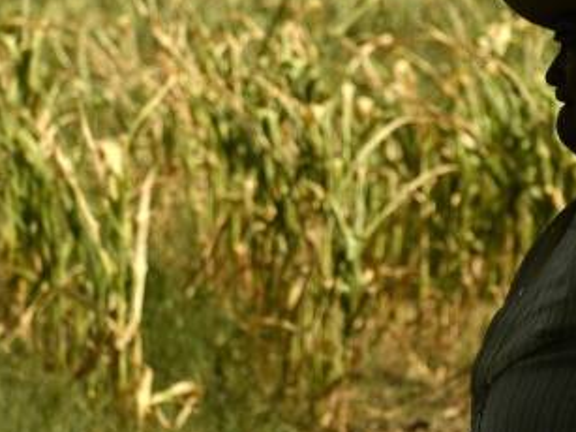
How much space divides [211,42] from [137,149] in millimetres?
1169

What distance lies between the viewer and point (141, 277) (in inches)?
220

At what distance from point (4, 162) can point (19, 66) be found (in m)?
0.60

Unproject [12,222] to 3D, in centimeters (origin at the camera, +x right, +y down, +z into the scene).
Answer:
(-90, 2, 620)

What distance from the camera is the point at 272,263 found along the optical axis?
246 inches

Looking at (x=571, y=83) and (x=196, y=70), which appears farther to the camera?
(x=196, y=70)

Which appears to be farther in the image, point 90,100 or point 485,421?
point 90,100

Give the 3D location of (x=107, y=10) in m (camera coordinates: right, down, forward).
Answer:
(-2.10, -2.40, 22.14)

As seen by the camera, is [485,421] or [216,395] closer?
[485,421]

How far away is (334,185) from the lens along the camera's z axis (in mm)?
6075

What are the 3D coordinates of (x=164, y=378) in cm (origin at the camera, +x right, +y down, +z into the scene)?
(-41, 53, 623)

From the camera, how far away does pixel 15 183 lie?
621cm

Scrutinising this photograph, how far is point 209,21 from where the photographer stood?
1477 cm

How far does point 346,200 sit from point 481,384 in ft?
11.8

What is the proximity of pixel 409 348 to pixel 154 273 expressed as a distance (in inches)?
39.9

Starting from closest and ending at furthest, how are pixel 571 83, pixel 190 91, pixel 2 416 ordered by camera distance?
1. pixel 571 83
2. pixel 2 416
3. pixel 190 91

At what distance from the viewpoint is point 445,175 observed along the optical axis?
22.9 ft

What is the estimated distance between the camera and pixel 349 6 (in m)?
9.11

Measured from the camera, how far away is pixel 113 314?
5.68m

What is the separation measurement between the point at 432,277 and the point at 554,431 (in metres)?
4.75

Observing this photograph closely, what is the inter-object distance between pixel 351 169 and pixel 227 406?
0.86 metres

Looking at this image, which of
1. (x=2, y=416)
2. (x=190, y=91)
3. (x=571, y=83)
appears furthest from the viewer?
(x=190, y=91)

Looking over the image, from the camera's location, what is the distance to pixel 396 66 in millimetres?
7401
